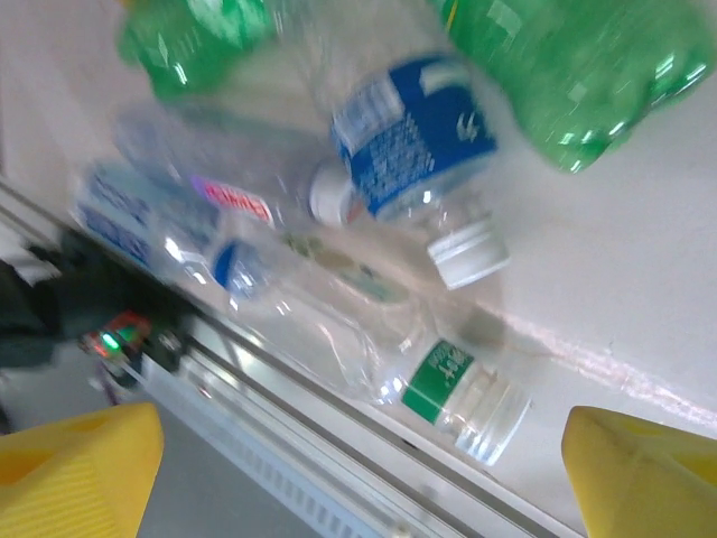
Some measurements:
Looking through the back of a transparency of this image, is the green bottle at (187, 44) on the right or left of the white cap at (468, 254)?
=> Right.
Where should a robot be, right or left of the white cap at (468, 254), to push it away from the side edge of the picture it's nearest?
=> Right.
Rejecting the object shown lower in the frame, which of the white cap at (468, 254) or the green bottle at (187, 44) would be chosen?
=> The green bottle.
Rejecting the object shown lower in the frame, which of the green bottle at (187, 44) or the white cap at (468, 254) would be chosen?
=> The green bottle.
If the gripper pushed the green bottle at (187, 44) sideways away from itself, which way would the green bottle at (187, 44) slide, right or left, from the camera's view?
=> Left.
